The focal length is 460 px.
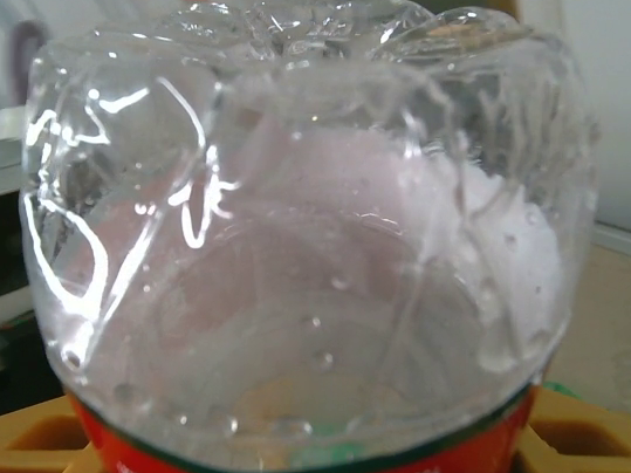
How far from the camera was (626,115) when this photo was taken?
600 millimetres

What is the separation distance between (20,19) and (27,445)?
65.8 centimetres

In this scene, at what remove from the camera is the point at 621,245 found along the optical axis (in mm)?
623

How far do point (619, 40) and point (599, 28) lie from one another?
2.8cm

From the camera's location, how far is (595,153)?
0.67 meters

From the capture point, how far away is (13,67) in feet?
1.86

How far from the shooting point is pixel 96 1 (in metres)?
0.59

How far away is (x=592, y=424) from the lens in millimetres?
70

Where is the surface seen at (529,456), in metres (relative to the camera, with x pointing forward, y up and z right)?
(0.062, -0.029, 0.029)

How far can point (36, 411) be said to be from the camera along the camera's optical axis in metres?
0.07

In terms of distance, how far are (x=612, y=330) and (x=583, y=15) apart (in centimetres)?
38.8

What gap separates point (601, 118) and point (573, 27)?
5.30 inches

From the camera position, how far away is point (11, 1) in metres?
0.55

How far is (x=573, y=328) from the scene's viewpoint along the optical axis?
0.56 meters

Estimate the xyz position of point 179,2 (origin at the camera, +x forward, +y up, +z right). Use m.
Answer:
(0.639, 0.331, -0.192)

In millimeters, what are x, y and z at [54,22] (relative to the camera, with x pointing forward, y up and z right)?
(574, 272, -332)
